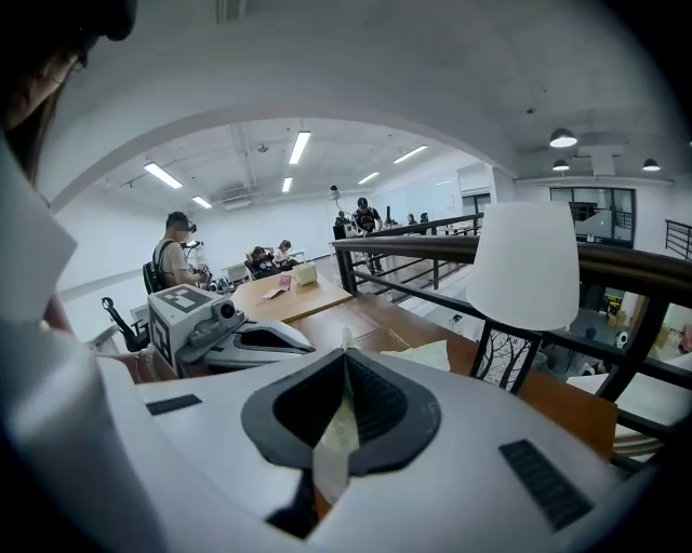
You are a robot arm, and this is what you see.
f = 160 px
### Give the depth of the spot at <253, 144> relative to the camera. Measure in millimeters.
Somewhere near 2667 mm.

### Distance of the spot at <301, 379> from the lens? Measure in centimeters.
Somewhere near 6.6 cm.

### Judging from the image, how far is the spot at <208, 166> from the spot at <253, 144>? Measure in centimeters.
Just about 128.5 cm.

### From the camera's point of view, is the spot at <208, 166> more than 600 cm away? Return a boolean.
False

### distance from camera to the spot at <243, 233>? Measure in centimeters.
Close to 487.2 cm.

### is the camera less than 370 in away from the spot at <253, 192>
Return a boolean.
True

